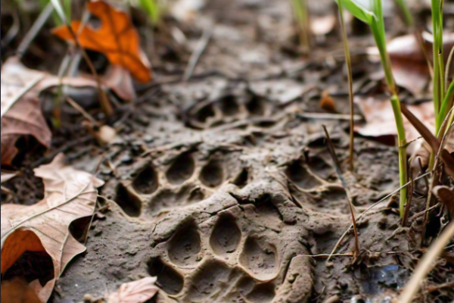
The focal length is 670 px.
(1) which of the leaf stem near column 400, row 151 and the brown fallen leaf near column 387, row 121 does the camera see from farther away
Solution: the brown fallen leaf
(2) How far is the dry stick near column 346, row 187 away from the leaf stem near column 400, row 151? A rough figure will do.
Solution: about 7 cm
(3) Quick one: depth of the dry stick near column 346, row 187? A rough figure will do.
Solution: about 46 cm
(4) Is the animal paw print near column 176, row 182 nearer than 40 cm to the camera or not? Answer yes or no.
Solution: no
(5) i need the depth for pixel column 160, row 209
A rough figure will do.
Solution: about 46 cm
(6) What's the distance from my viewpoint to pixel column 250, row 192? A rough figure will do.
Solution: about 45 cm
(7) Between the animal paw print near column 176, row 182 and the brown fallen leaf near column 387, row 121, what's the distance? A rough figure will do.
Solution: about 17 cm
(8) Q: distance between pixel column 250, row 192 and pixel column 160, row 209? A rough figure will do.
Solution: about 6 cm
